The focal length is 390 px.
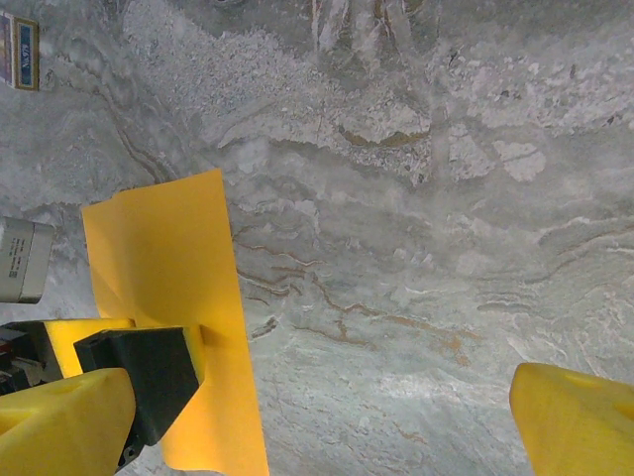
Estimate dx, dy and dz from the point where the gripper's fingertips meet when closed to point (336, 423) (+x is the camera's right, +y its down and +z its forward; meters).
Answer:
(0.008, 0.056, 0.097)

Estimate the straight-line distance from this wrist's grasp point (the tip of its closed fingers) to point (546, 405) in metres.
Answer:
0.049

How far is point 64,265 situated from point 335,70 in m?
0.349

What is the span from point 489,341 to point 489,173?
0.060 metres

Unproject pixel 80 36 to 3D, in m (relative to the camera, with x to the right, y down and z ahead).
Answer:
(-0.181, -0.154, 0.292)

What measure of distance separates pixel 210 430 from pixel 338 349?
0.132 metres

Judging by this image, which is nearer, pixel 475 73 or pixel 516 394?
pixel 516 394

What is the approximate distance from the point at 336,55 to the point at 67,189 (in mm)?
302

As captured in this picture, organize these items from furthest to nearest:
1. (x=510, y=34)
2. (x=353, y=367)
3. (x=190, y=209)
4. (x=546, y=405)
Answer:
(x=190, y=209)
(x=353, y=367)
(x=510, y=34)
(x=546, y=405)

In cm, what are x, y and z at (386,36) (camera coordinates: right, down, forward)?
(2.6, -7.7, 14.6)

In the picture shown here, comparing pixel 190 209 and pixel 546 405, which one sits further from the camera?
pixel 190 209

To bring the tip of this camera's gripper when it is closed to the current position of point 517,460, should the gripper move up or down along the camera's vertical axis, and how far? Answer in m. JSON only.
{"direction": "down", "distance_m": 0.045}

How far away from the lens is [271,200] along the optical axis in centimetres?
19.5

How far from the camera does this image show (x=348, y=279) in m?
0.173

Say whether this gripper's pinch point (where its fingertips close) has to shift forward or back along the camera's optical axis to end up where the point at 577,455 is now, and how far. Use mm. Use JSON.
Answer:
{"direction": "back", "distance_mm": 21}

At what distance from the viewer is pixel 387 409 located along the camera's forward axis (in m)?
0.170

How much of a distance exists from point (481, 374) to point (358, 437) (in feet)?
0.240

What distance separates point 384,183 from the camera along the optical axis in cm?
15.6

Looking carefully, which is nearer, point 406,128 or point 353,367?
point 406,128

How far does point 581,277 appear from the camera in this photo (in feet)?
0.390

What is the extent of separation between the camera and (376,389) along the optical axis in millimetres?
172

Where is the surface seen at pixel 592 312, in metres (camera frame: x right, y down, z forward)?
(0.085, 0.023, 0.118)

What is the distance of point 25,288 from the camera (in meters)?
0.196

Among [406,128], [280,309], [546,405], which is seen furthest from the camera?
[280,309]

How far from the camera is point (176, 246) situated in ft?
0.826

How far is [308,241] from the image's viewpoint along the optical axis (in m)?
0.184

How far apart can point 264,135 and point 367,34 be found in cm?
6.8
